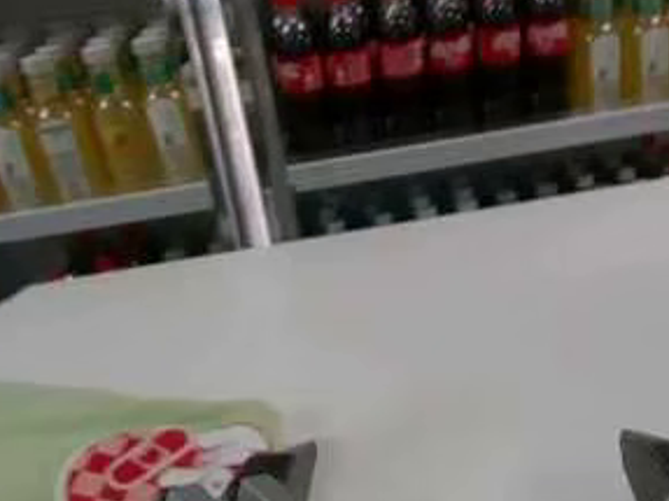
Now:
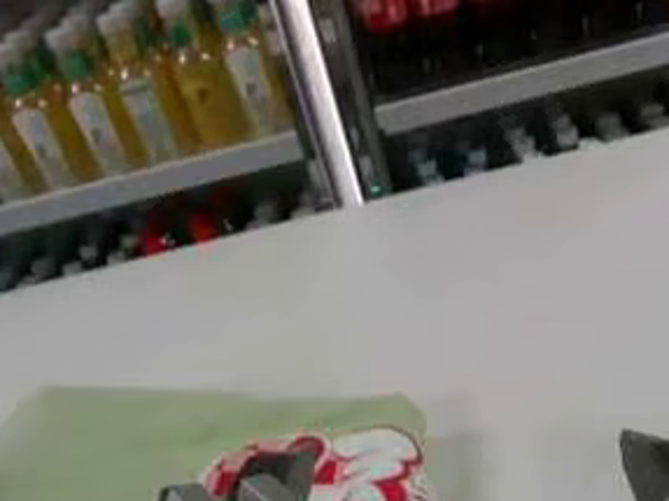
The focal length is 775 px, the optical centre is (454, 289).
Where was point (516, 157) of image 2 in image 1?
[419, 217]
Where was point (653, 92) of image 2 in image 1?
[552, 173]
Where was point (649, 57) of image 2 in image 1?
[542, 140]
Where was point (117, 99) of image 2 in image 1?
[34, 136]
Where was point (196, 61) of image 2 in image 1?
[117, 108]
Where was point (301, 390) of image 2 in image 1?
[180, 401]
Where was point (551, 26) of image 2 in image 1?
[456, 106]
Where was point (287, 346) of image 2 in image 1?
[172, 364]
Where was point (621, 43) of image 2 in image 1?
[518, 126]
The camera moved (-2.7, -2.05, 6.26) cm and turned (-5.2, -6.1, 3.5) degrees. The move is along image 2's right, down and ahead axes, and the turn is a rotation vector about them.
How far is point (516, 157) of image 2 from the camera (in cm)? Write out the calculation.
Match in image 1: (419, 217)
Lens distortion: small
Without the rotation = (419, 217) rotated by (5.2, 6.1, -3.5) degrees = (495, 145)
Parallax in x = 495 - 516 = -21 px
Pixels from centre = 495 - 454 = 41 px
Depth = (focal length * move right - pixels from centre * move ahead) / parallax = (775 * (-2.7) - 41 * 6.26) / (-21) = (-2092.5 - 256.66) / (-21) = -2349.16 / (-21) = 111.9 cm
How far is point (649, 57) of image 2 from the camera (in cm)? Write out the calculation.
Match in image 1: (542, 140)
Lens distortion: small
Without the rotation = (542, 140) rotated by (5.2, 6.1, -3.5) degrees = (618, 54)
Parallax in x = 618 - 649 = -31 px
Pixels from centre = 618 - 454 = 164 px
Depth = (focal length * move right - pixels from centre * move ahead) / parallax = (775 * (-2.7) - 164 * 6.26) / (-31) = (-2092.5 - 1026.64) / (-31) = -3119.14 / (-31) = 100.6 cm
